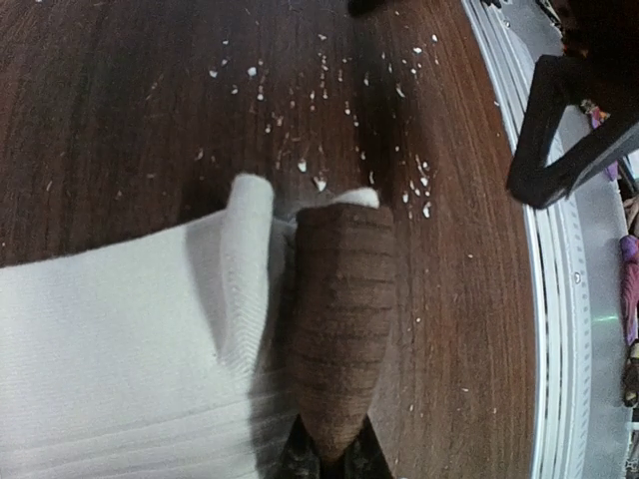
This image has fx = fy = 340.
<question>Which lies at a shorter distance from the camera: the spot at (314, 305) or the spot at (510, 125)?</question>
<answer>The spot at (314, 305)</answer>
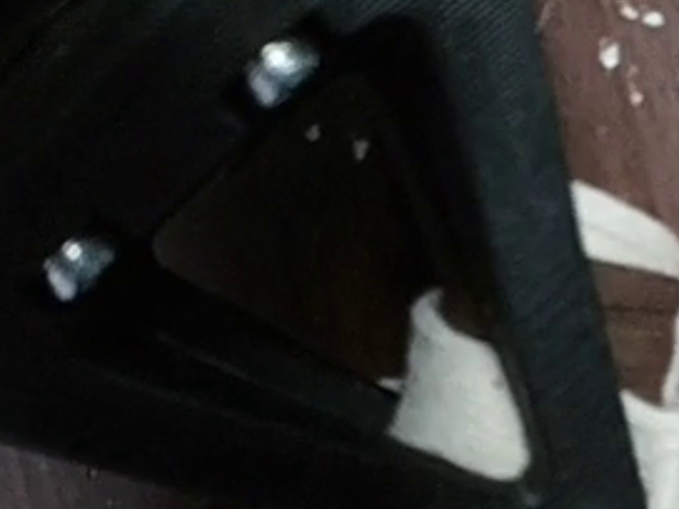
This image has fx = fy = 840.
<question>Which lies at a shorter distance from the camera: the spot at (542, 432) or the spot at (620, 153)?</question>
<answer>The spot at (542, 432)</answer>
